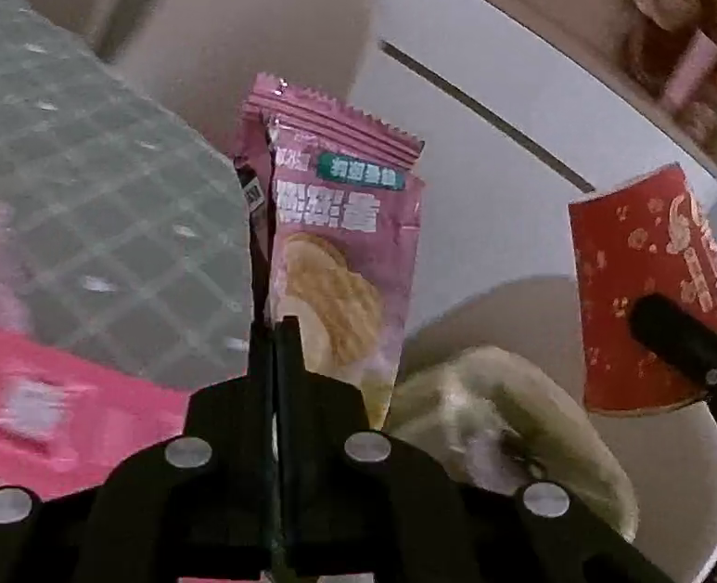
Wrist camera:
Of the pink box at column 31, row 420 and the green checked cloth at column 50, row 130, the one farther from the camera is the green checked cloth.
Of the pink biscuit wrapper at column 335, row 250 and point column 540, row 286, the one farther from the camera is point column 540, row 286.
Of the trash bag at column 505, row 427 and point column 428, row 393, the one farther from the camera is the trash bag at column 505, row 427.
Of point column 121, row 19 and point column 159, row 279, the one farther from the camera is point column 121, row 19.
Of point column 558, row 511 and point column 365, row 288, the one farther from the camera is point column 365, row 288.
